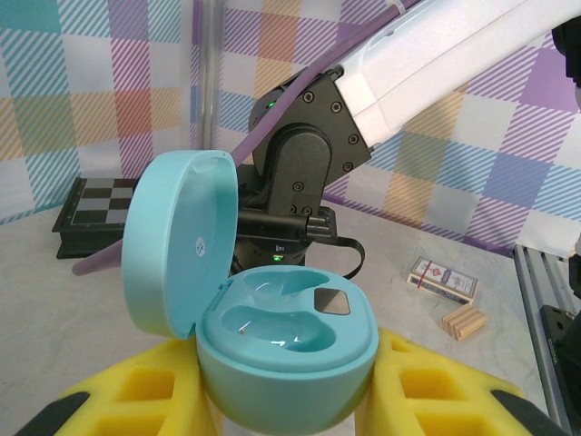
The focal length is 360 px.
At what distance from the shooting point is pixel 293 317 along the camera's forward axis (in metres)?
0.081

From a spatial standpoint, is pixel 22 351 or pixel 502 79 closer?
pixel 22 351

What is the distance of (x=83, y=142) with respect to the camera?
2.043 ft

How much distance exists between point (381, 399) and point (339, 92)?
0.176 m

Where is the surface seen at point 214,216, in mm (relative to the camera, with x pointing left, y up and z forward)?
(19, 1, 98)

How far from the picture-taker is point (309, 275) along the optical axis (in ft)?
0.353

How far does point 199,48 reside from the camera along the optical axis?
32.16 inches

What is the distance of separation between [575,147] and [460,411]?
2.415ft

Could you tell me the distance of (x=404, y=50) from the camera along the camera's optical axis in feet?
0.657

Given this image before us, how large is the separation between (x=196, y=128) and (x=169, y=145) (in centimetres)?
10.3

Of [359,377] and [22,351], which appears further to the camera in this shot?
[22,351]

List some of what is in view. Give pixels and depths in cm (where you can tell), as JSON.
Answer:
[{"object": "card deck", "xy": [441, 279], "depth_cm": 50.5}, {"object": "wooden block", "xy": [464, 322], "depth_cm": 43.4}, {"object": "open light-teal charging case", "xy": [286, 341]}]

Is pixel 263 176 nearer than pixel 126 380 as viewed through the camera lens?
No

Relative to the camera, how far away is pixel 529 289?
0.548 m

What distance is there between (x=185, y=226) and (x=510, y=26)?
22.6cm

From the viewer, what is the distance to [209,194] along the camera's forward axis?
9.4 cm

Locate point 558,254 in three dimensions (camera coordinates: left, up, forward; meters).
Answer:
(-0.515, -0.067, 0.664)

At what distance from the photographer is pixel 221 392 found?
6.7 cm
